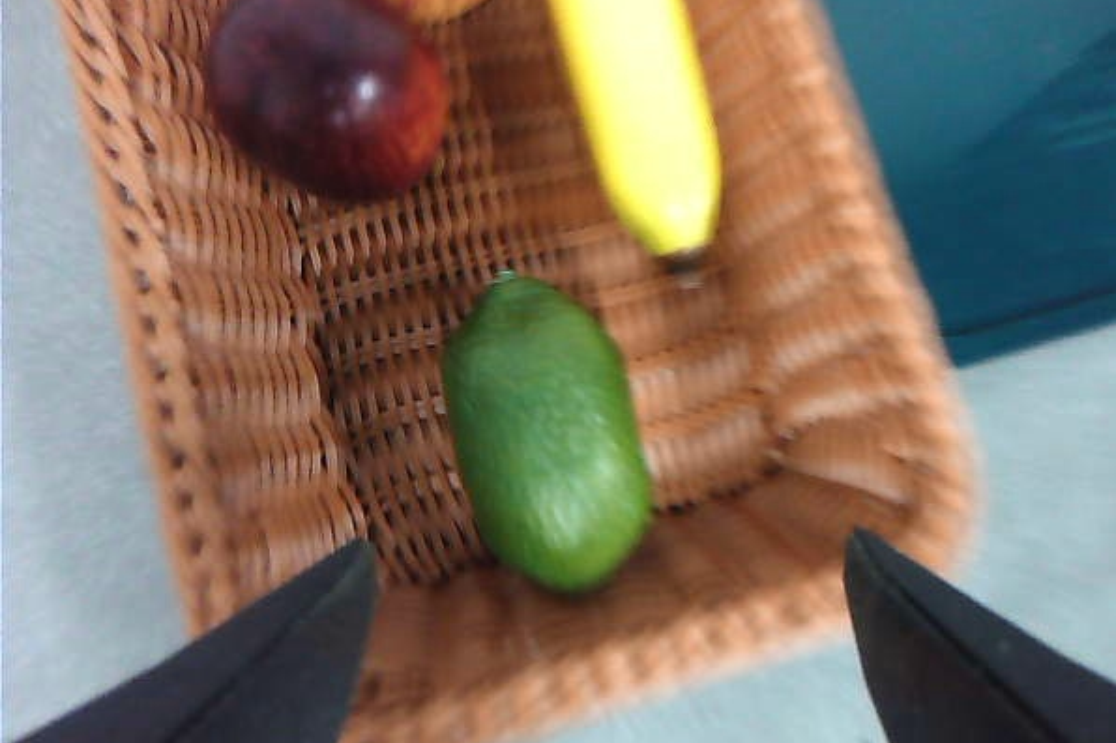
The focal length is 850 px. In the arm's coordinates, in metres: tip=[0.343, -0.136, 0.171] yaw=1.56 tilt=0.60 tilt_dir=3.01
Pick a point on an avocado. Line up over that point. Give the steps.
Avocado: at (543, 429)
Spot straight below the gripper: (589, 559)
Offset right in the image ≈ -0.011 m
Offset up in the image ≈ 0.032 m
Image right, in the arm's axes = (cos(yaw), sin(yaw)) = (cos(1.56), sin(1.56)) = (0.011, 1.000)
Image up, in the arm's axes = (-sin(yaw), cos(yaw)) = (-1.000, 0.011)
Move = offset right × image right + offset up × image up = -0.011 × (0.011, 1.000) + 0.032 × (-1.000, 0.011) = (-0.032, -0.011) m
Target = tip + move = (0.343, -0.136) + (-0.032, -0.011) = (0.311, -0.147) m
Distance to move = √((-0.032)² + (-0.011)²) = 0.034 m
Lined up before moving (within 0.02 m)? 0.034 ≥ 0.02, so no
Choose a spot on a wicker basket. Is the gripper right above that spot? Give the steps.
Wicker basket: at (826, 354)
Spot straight below the gripper: (589, 559)
Offset right in the image ≈ 0.070 m
Offset up in the image ≈ 0.058 m
Image right, in the arm's axes = (cos(yaw), sin(yaw)) = (cos(1.56), sin(1.56)) = (0.011, 1.000)
Image up, in the arm's axes = (-sin(yaw), cos(yaw)) = (-1.000, 0.011)
Move = offset right × image right + offset up × image up = 0.070 × (0.011, 1.000) + 0.058 × (-1.000, 0.011) = (-0.057, 0.071) m
Target = tip + move = (0.343, -0.136) + (-0.057, 0.071) = (0.286, -0.065) m
Distance to move = √((-0.057)² + 0.071²) = 0.091 m
Lined up (within 0.02 m)? 0.091 ≥ 0.02, so no
